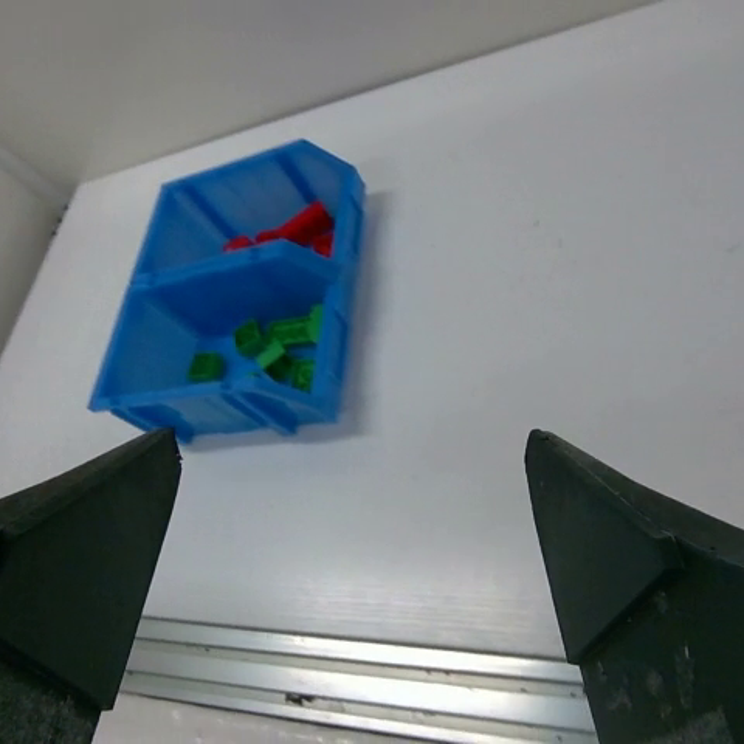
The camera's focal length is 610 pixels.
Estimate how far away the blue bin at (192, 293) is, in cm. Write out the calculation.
Physical span ≈ 33.0 cm
Edge pixels: (205, 433), (300, 141)
Apparent span = sqrt((300 - 205)^2 + (433 - 141)^2) = 307 px
Depth = focal length * physical span / apparent span = 610 * 33.0 / 307 = 65.6 cm
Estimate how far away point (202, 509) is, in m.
0.624
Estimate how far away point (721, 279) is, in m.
0.510
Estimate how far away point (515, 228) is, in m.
0.625
